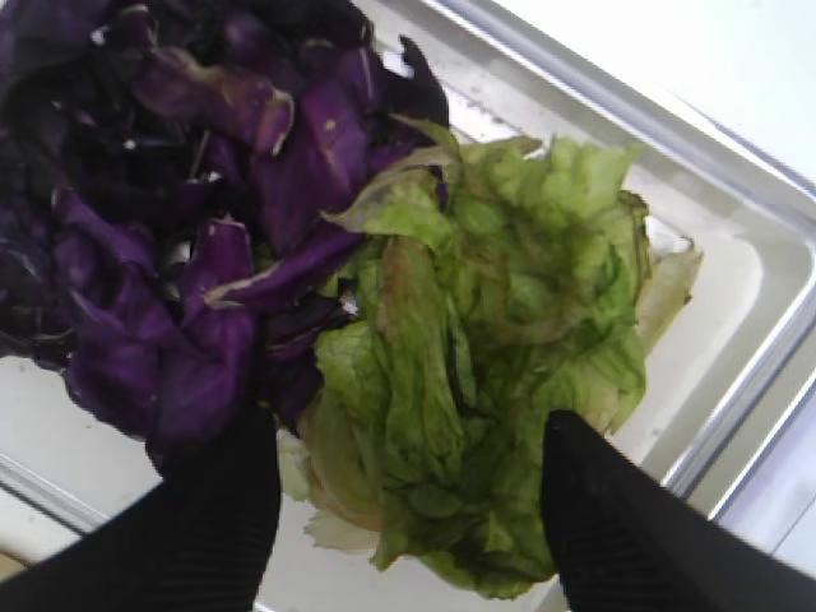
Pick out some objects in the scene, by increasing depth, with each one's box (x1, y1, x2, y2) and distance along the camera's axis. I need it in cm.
- green lettuce: [298, 124, 652, 598], 14.6 cm
- purple cabbage: [0, 0, 448, 464], 14.7 cm

